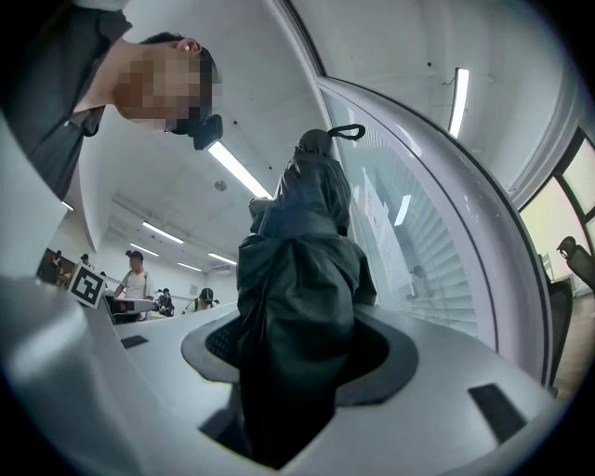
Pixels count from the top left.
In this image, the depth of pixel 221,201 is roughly 3.2 m.
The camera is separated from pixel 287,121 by 1.8 m.
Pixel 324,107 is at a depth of 0.8 m.
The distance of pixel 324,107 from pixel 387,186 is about 0.8 m.
